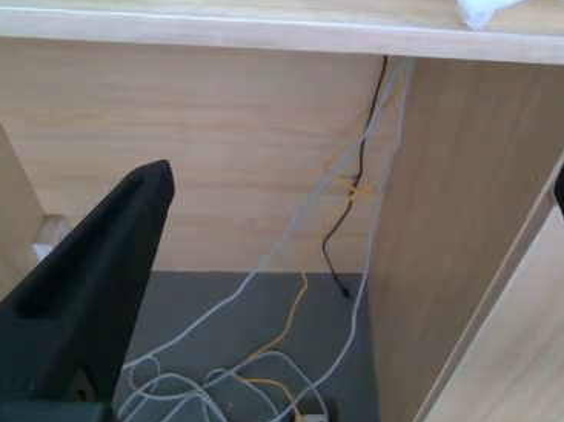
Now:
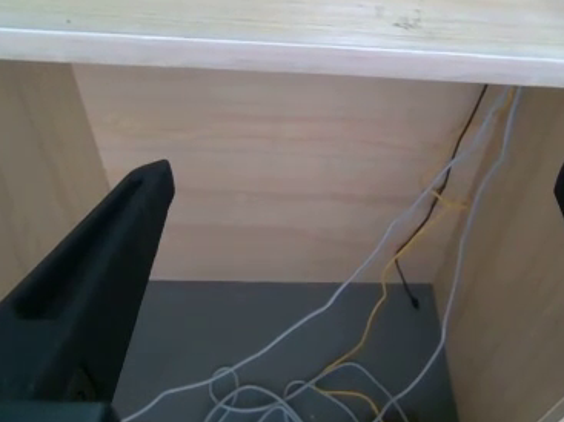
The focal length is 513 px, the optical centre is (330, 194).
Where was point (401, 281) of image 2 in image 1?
[330, 271]
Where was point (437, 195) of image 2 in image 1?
[353, 183]
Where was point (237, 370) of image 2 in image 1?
[156, 357]
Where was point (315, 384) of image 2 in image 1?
[236, 372]
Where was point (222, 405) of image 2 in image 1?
[140, 393]
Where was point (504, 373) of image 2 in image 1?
[404, 359]
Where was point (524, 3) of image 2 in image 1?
out of view
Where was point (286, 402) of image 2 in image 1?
[204, 390]
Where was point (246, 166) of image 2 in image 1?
[157, 153]
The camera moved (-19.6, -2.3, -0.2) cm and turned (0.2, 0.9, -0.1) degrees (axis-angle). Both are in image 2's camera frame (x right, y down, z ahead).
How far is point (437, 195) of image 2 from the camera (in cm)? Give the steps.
Match in image 1: (353, 183)
Lens distortion: small
With the camera's turn undone = (353, 183) rotated by (-0.2, -0.9, 0.1) degrees = (345, 185)
Parallax in x = 345 - 437 = -92 px
Pixels from centre = 345 - 330 = 15 px
Depth = (focal length × move right - pixels from centre × move ahead) / parallax = (513 × (-19.6) - 15 × (-0.2)) / (-92) = (-10054.8 - (-3)) / (-92) = -10051.8 / (-92) = 109.3 cm
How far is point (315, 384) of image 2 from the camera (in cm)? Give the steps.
Match in image 1: (236, 372)
Lens distortion: small
With the camera's turn undone = (236, 372) rotated by (-0.2, -0.9, 0.1) degrees = (227, 374)
Parallax in x = 227 - 315 = -88 px
Pixels from centre = 227 - 330 = -103 px
Depth = (focal length × move right - pixels from centre × move ahead) / parallax = (513 × (-19.6) - (-103) × (-0.2)) / (-88) = (-10054.8 - 20.6) / (-88) = -10075.4 / (-88) = 114.5 cm
